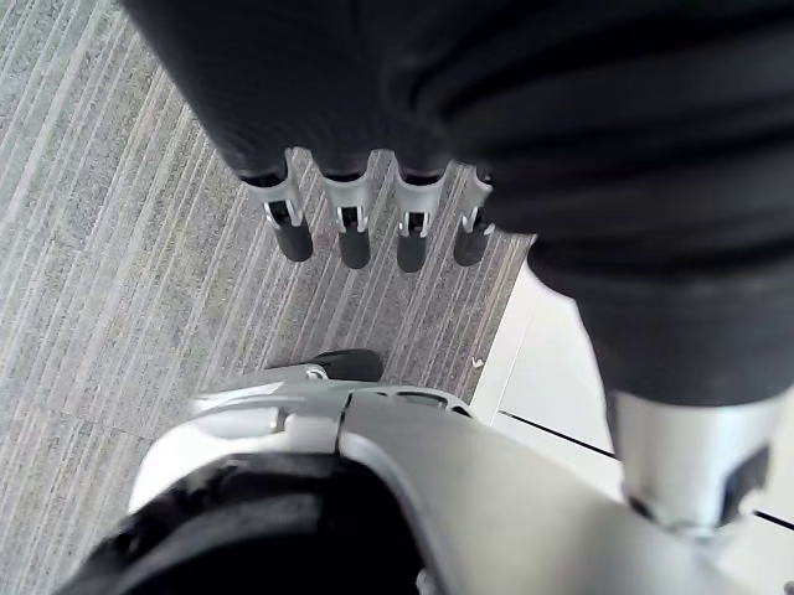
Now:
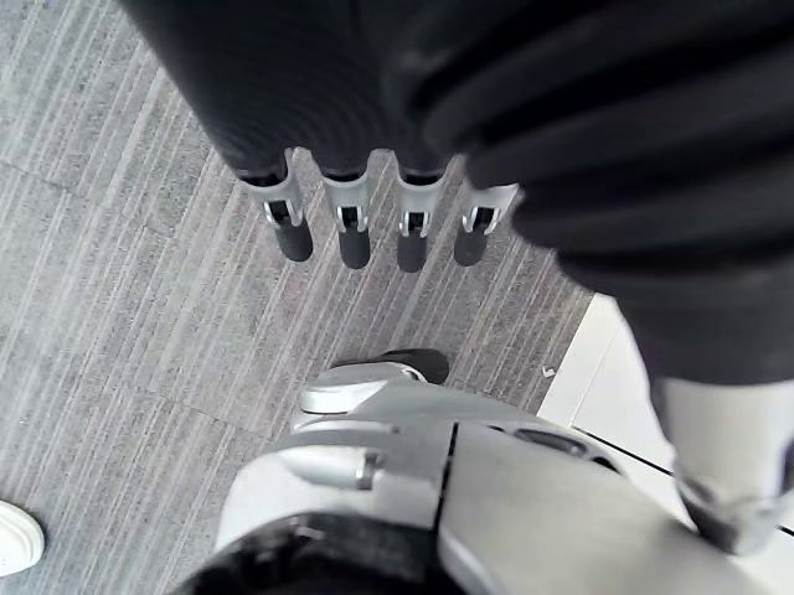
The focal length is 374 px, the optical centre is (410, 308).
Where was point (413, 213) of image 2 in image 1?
on the gripper
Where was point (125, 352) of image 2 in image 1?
[36, 374]
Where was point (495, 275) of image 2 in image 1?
[421, 274]
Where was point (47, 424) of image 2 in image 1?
out of view
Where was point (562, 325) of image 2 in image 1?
[487, 317]
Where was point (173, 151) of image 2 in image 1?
[80, 162]
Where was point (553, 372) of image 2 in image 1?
[482, 362]
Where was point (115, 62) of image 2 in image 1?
[16, 74]
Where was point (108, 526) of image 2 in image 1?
[28, 563]
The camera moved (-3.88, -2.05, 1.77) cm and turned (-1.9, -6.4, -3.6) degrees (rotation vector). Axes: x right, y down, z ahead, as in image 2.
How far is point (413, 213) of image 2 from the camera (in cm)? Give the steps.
Same point in image 1: it moves with the camera, so can't triangulate
Depth by eye ≈ 19.4 cm
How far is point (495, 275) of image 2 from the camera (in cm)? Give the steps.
Same point in image 1: (421, 274)
Lens distortion: small
Without the rotation = (421, 274) rotated by (1.9, 6.4, 3.6) degrees = (466, 263)
Disparity in x = 466 - 495 = -29 px
Pixels from centre = 466 - 410 = 56 px
Depth = (focal length * move right - pixels from centre * move ahead) / disparity = (374 * (-3.88) - 56 * 1.77) / (-29) = (-1451.12 - 99.12) / (-29) = -1550.24 / (-29) = 53.5 cm
